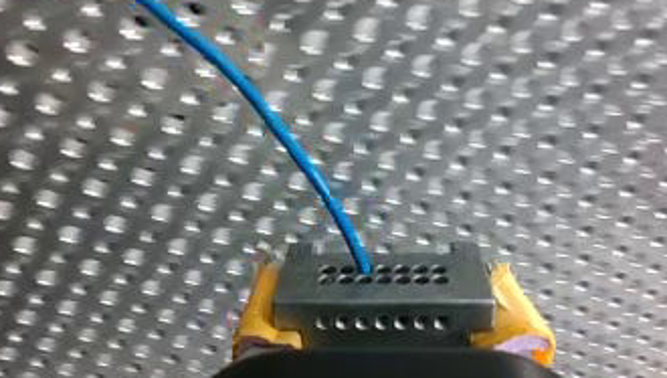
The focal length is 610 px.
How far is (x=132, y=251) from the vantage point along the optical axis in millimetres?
282

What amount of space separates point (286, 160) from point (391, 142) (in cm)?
4.5

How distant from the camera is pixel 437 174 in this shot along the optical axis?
0.889 ft

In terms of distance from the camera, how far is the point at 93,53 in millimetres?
225

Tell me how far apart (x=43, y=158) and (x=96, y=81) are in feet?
0.14

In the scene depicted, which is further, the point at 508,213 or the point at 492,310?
the point at 508,213

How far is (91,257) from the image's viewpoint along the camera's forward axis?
0.916ft

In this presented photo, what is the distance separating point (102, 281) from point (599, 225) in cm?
24.1

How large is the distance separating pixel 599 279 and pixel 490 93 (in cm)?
13.9

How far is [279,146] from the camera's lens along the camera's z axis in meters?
0.26

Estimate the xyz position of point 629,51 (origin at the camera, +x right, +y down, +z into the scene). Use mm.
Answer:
(121, -56, 244)

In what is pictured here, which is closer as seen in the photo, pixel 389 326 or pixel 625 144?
pixel 389 326

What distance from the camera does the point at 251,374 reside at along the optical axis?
0.09 metres

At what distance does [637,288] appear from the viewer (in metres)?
0.33

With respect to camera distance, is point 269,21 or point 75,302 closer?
point 269,21

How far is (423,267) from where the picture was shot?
0.13 metres

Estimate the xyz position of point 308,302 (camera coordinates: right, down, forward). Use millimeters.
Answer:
(-5, 23, 121)
